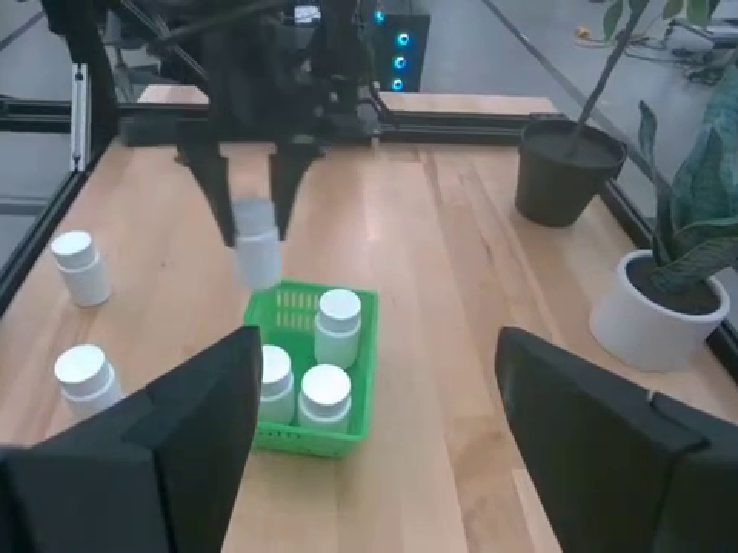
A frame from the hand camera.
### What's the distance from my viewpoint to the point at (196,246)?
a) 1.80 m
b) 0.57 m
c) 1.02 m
b

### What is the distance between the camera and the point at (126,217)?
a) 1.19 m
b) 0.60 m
b

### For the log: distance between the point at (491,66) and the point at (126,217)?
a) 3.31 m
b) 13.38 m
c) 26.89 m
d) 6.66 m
a

